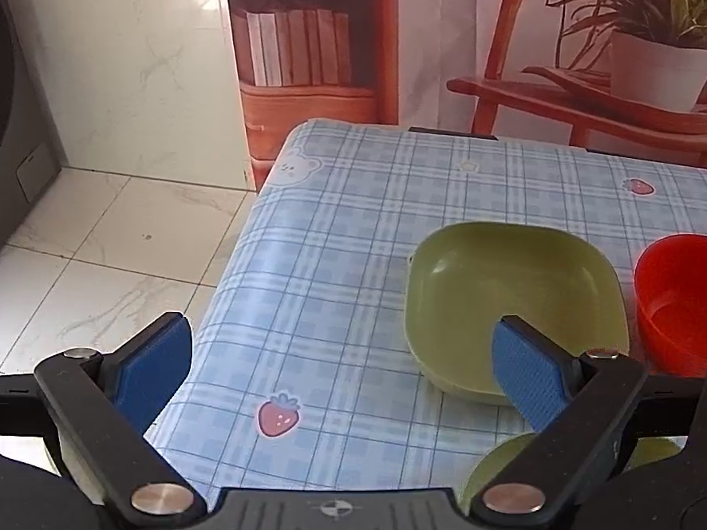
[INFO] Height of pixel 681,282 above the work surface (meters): 0.02
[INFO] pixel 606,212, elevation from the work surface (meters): 0.00
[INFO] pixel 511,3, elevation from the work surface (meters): 0.09
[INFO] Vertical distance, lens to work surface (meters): 0.32
